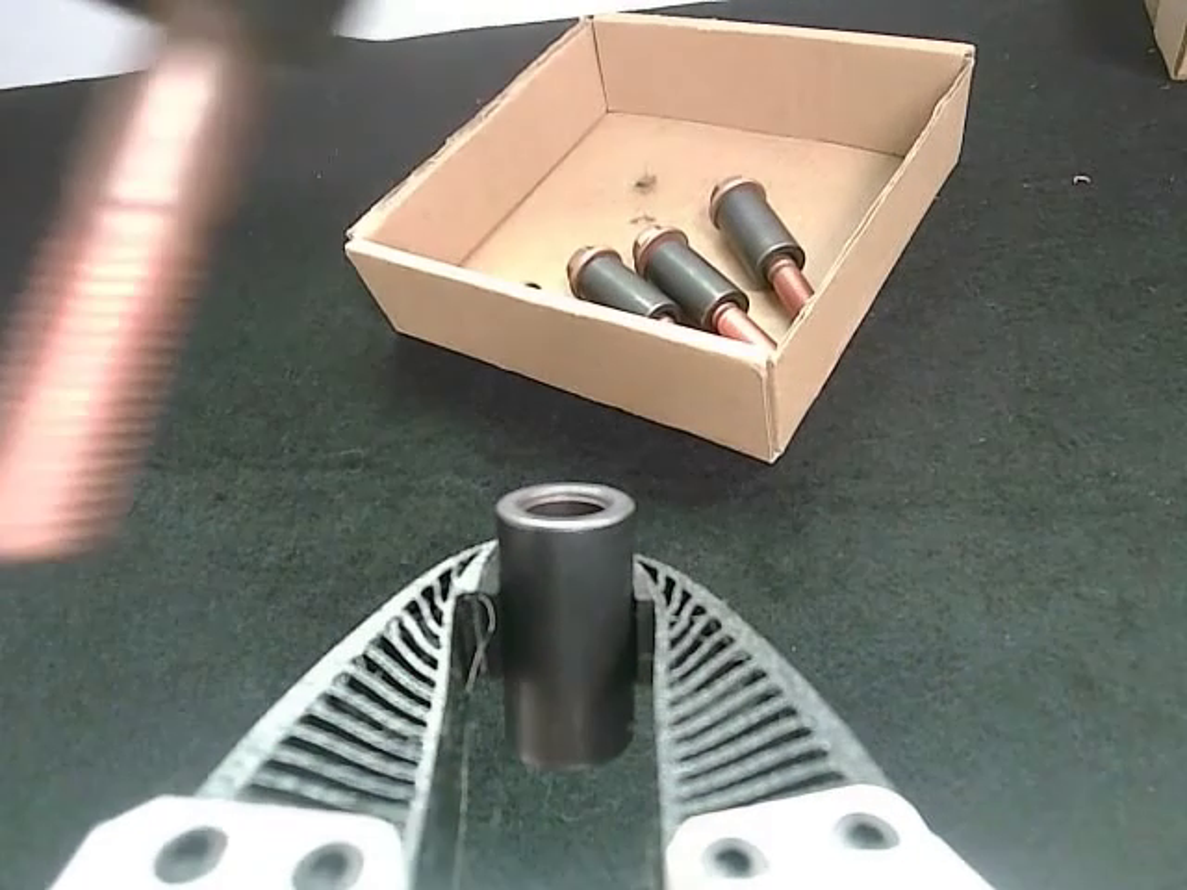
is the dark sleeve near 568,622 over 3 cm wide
No.
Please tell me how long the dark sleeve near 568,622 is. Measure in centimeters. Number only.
3.9
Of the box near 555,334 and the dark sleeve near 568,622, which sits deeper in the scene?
box
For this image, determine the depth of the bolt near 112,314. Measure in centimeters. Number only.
36.4
